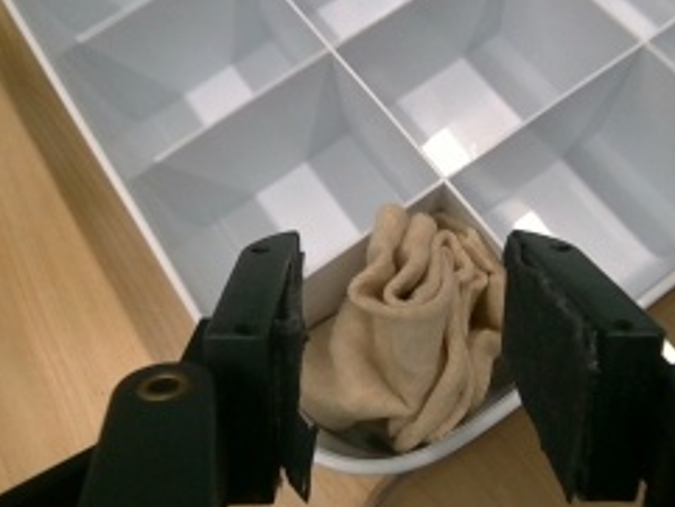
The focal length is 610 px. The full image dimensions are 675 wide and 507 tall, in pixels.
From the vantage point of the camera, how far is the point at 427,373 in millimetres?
160

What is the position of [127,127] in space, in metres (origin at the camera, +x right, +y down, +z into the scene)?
(-0.083, -0.050, 0.242)

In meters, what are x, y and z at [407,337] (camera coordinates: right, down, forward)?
(0.018, 0.022, 0.157)

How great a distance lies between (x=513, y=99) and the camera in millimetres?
248

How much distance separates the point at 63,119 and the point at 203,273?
137 millimetres

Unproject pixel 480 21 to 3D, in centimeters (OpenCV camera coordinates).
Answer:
(5.8, -9.4, 24.1)

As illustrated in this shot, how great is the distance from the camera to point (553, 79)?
243 millimetres

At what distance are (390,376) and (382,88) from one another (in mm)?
125

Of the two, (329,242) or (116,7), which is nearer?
(329,242)

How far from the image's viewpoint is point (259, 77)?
265 mm

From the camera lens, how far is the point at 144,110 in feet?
0.86

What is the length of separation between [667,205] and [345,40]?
133 millimetres

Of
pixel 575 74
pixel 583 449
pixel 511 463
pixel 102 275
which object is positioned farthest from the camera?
pixel 102 275

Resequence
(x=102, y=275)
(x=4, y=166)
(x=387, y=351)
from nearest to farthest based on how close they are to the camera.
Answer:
1. (x=387, y=351)
2. (x=102, y=275)
3. (x=4, y=166)

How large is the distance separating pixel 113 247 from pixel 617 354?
8.88 inches

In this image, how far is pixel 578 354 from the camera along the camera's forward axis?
0.07 meters

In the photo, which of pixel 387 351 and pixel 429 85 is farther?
pixel 429 85

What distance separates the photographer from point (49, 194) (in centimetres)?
26.8

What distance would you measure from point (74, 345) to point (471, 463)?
15.8 centimetres

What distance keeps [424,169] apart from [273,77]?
0.10 meters

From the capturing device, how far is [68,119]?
0.28 m

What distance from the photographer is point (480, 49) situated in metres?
0.26
